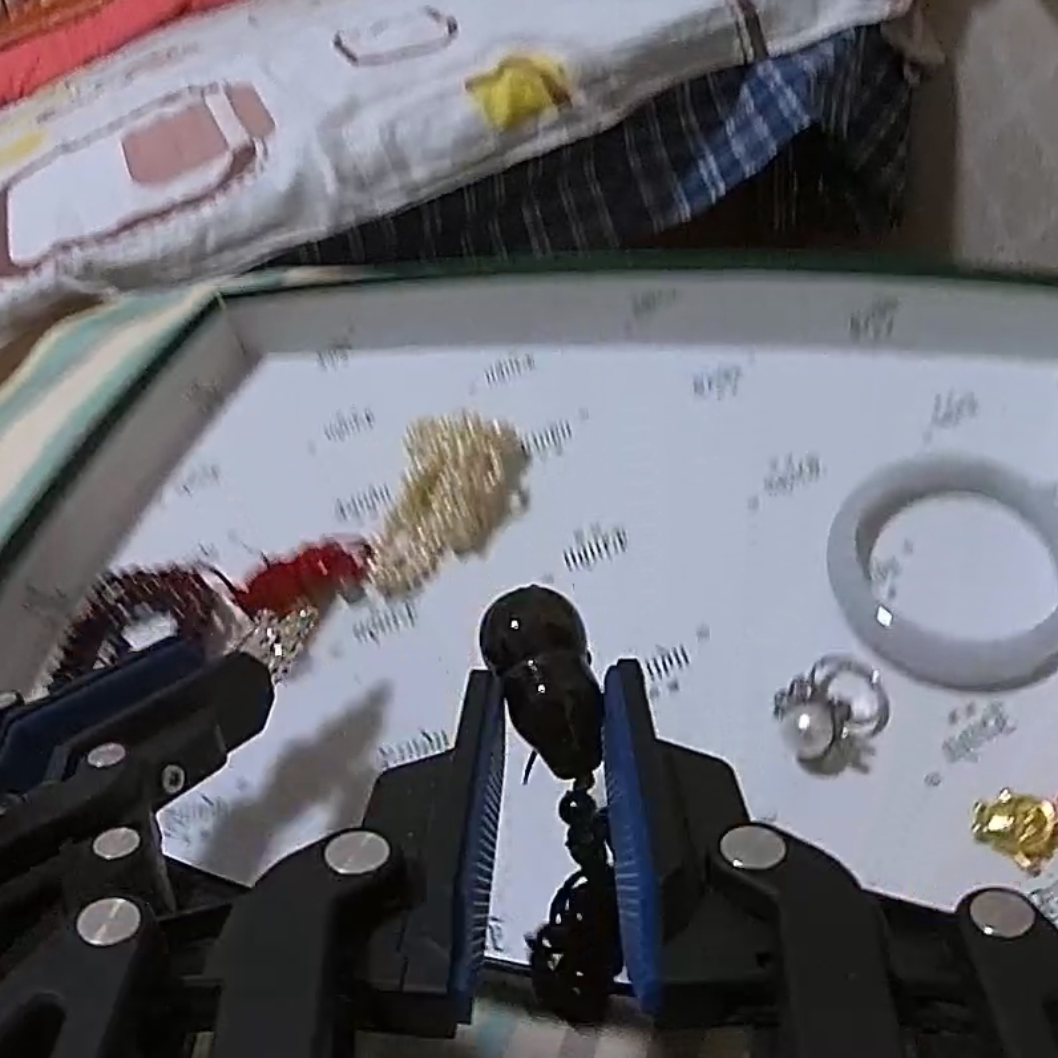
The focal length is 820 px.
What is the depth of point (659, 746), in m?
0.095
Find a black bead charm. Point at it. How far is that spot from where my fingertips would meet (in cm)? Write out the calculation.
Where the fingertips would meet: at (553, 719), depth ≈ 12.9 cm
Black bead charm: at (525, 625), depth ≈ 12.6 cm
Ahead = object depth − fingertip depth = 12.6 − 12.9 = -0.3 cm
Right of the fingertips ≈ -0.4 cm
Down from the fingertips ≈ -1.6 cm
Total distance = √(ahead² + right² + down²) = √((-0.3)² + (-0.4)² + (-1.6)²) = 1.7 cm
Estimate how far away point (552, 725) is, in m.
0.115
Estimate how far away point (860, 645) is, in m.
0.181
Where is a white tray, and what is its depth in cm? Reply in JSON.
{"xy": [695, 420], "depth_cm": 24.7}
